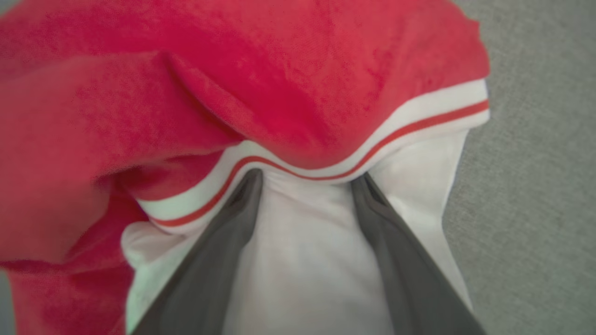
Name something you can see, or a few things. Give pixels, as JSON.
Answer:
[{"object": "garment", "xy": [279, 70]}]

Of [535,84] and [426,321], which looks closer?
[426,321]

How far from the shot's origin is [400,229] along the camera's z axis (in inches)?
2.79

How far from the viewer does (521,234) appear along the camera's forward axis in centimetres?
7.7

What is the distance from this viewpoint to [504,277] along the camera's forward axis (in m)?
0.078

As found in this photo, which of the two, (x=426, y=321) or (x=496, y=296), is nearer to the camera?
(x=426, y=321)

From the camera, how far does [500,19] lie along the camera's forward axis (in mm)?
80

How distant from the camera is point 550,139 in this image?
77 mm

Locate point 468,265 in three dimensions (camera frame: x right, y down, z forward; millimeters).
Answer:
(61, 38, 79)

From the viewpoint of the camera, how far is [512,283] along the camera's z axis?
0.254 ft

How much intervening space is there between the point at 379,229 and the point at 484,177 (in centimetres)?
4.3

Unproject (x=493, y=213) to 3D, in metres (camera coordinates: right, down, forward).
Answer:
(0.070, 0.019, 0.079)

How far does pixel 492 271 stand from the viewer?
0.257 ft

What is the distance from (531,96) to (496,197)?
39mm

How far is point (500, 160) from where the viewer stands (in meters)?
0.079

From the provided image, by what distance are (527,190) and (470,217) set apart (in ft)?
0.072

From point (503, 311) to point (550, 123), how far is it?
7.0cm

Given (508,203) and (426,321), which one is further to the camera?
(508,203)
